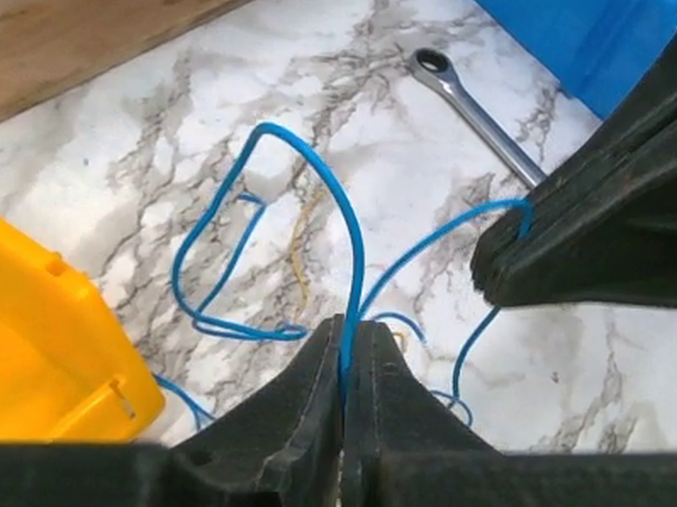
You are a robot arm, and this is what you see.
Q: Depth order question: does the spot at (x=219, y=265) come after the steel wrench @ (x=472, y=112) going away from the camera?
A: Nope.
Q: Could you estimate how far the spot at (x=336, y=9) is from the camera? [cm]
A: 53.0 cm.
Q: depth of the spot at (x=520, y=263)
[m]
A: 0.158 m.
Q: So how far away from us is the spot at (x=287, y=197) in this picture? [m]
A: 0.409 m.
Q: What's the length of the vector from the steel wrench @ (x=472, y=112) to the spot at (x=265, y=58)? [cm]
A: 15.4 cm.
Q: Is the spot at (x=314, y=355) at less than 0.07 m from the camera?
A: Nope.
